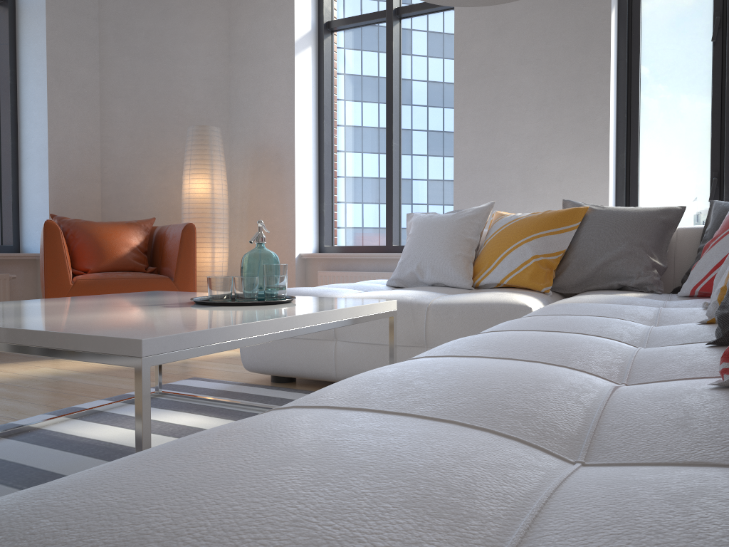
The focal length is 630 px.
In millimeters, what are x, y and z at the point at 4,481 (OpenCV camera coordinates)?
(-926, 536, 1625)

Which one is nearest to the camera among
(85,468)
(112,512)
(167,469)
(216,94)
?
(112,512)

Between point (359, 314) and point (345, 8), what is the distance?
4.05 metres

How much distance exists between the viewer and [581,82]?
12.8 ft

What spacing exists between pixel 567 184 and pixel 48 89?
12.0ft

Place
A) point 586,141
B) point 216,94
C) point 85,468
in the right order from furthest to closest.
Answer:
point 216,94 > point 586,141 > point 85,468

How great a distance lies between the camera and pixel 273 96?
499cm

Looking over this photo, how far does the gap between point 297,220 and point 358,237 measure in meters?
0.55

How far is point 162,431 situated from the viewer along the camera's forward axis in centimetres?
208

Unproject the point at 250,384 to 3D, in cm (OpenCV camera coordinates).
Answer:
(-51, 50, 284)

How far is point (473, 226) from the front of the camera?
313 centimetres

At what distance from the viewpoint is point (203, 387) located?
2.76m

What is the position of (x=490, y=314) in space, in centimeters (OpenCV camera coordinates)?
(47, 15, 234)

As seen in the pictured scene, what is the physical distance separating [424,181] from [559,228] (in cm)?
213

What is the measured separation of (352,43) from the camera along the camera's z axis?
518 cm

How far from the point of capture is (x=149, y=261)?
4.54 metres

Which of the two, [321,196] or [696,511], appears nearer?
[696,511]

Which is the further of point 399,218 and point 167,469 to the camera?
point 399,218

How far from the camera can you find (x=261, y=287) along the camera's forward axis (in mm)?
2020

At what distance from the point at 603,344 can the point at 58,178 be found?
14.5 ft

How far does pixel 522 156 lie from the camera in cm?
409

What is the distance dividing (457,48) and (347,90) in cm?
121

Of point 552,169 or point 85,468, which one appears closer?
point 85,468
